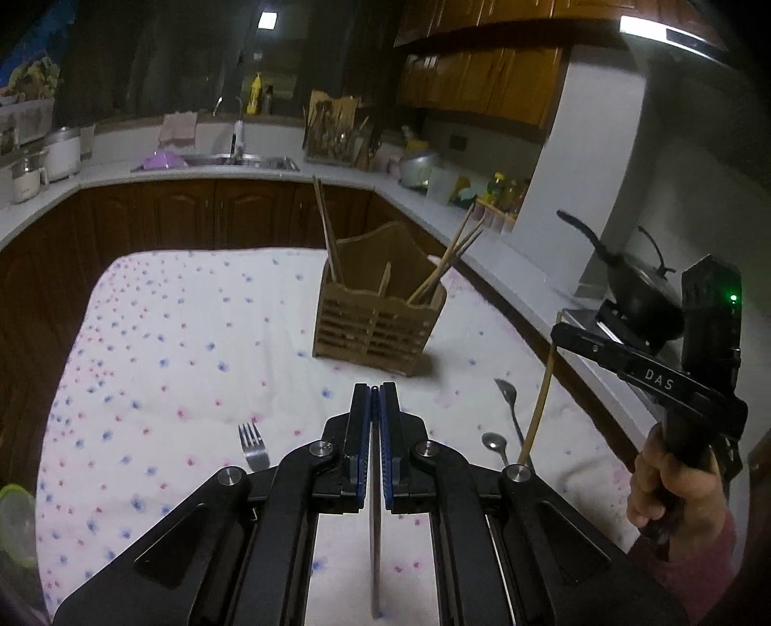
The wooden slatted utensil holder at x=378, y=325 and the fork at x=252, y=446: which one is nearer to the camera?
the fork
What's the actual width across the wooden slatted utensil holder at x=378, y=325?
about 14.4 cm
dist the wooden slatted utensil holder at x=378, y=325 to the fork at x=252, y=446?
about 20.5 cm
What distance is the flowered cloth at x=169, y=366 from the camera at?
about 30.7 cm
